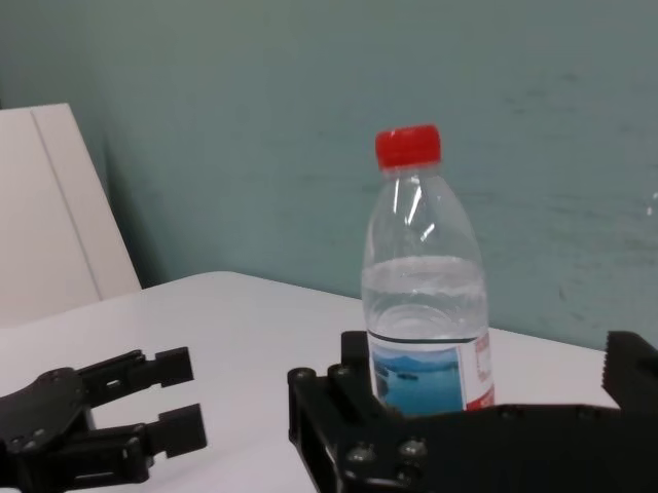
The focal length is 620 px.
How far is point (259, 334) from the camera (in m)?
0.72
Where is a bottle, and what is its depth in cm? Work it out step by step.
Pixel: (424, 290)
Edge pixels: (362, 277), (480, 264)
Size in pixels = √((480 - 362)² + (277 - 264)²) = 119 px
Physical size ≈ 5.9 cm
Depth = focal length · physical size / size in pixels = 620 · 5.9 / 119 = 30.7 cm
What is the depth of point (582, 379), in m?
0.52
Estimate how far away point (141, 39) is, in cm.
107.2
